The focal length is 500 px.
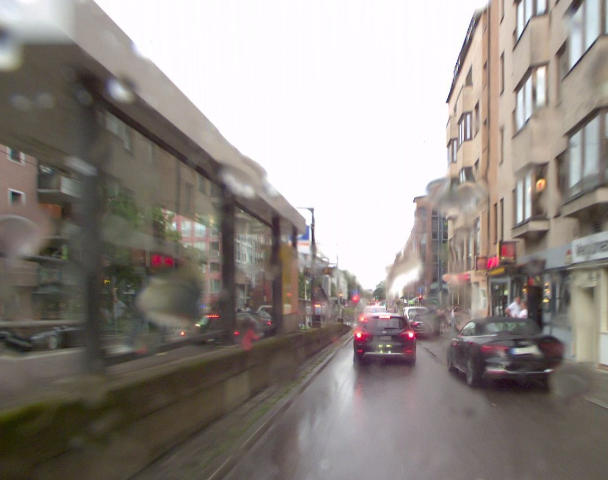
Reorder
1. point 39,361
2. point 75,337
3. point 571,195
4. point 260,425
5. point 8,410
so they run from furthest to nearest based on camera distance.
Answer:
1. point 571,195
2. point 260,425
3. point 39,361
4. point 75,337
5. point 8,410

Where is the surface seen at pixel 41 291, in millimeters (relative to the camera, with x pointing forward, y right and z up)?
(32618, -15715, -3343)

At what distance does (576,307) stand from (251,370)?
957 cm

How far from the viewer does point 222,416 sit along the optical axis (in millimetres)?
6493

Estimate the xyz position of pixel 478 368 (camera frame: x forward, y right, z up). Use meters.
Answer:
(8.85, 3.35, -2.40)

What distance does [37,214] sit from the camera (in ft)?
109

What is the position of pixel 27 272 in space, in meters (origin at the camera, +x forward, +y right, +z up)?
(31.94, -16.05, -2.13)

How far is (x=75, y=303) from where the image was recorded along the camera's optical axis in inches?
153

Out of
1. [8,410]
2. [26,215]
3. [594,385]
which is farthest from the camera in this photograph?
[26,215]

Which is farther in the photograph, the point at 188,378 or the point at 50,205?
the point at 50,205

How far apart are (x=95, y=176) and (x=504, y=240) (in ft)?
65.1

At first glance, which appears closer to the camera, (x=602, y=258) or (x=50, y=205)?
(x=602, y=258)

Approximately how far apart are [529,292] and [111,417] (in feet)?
54.5

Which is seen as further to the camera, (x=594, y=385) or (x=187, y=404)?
(x=594, y=385)

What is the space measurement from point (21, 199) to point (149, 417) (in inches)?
1235

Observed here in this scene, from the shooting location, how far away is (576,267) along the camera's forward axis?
12.6 m

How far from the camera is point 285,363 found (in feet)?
36.5

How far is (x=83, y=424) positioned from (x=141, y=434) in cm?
108

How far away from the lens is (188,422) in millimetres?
5468

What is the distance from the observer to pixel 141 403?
4.28 meters

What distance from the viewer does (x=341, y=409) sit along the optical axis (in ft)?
24.1

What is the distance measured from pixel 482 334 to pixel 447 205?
1096 inches

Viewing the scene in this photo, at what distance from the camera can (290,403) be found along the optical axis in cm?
776
